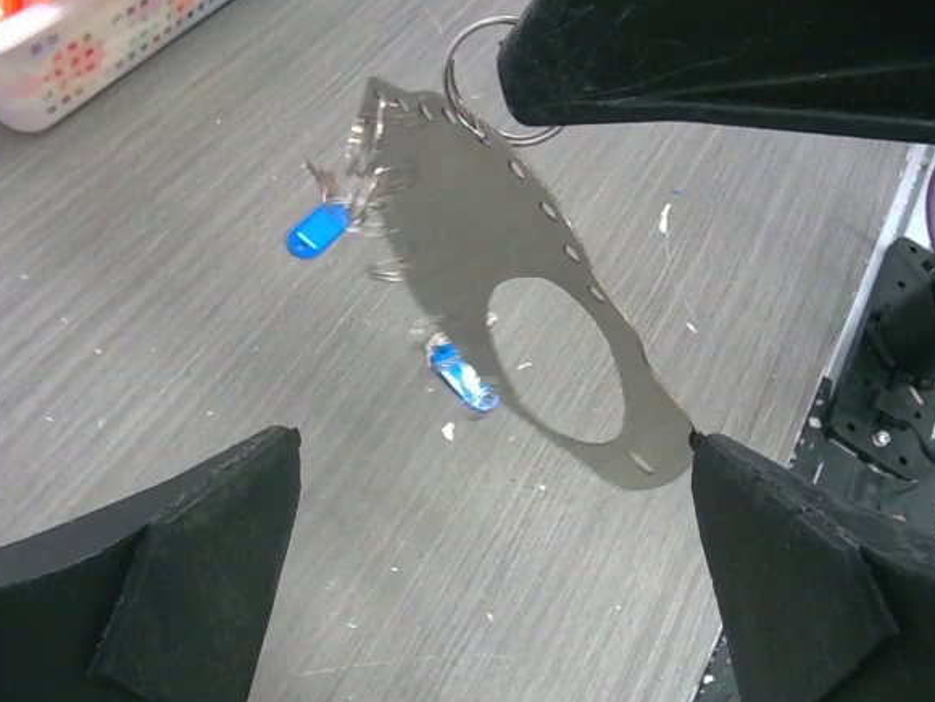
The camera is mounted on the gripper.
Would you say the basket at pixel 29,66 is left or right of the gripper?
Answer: left
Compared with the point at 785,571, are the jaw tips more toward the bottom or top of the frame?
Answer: top
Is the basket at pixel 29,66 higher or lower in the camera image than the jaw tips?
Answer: higher
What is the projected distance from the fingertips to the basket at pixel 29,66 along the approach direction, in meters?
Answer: approximately 0.274 m
